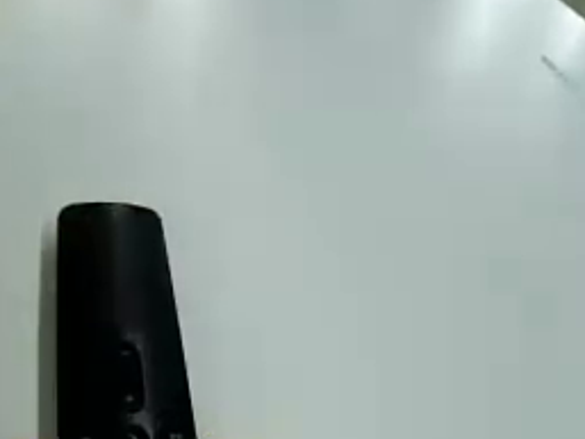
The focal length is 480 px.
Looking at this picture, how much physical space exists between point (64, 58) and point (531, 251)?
279mm

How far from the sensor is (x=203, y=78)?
0.256 m

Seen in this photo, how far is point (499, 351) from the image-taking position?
185mm

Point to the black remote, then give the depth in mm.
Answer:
(121, 408), 106 mm

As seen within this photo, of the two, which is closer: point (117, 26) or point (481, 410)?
point (481, 410)

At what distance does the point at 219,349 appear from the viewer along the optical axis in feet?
0.493

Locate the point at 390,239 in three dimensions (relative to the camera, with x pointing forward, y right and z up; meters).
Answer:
(0.208, 0.043, -0.009)

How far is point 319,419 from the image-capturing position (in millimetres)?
144

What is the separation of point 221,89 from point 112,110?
0.063 m

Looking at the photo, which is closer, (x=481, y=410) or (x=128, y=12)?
(x=481, y=410)

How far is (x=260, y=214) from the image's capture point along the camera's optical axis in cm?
19.6

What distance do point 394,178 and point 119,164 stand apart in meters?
0.133

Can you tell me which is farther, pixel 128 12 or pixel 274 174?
pixel 128 12

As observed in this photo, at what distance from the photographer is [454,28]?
0.453 meters

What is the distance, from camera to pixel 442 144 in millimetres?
278

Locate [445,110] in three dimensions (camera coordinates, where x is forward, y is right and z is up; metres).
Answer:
(0.310, 0.107, 0.070)

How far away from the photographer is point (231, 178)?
0.674 feet

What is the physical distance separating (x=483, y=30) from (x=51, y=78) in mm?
459
